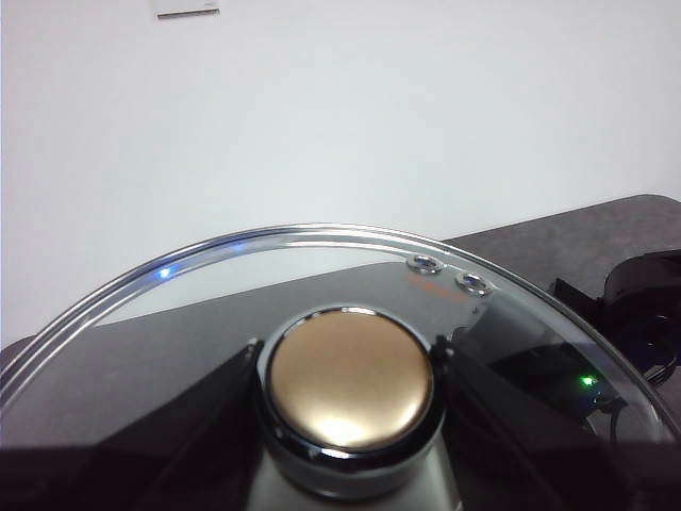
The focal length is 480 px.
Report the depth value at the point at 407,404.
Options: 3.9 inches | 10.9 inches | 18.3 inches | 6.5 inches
3.9 inches
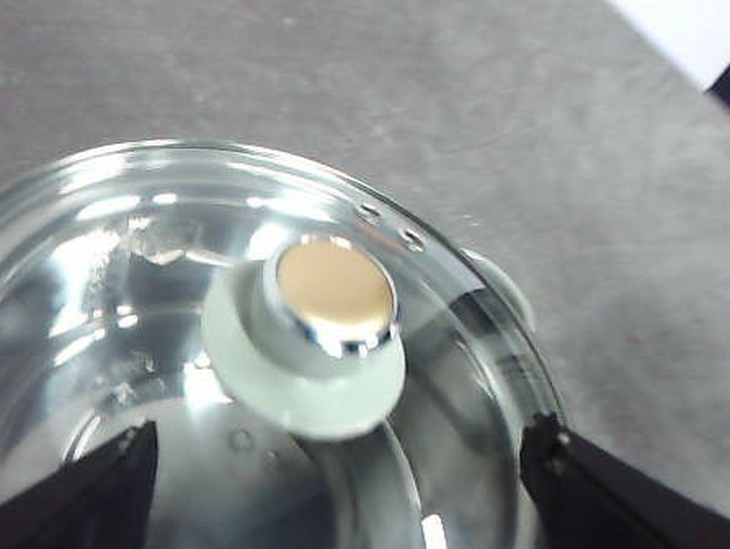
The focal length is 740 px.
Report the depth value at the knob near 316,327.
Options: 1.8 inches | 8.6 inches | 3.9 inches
8.6 inches
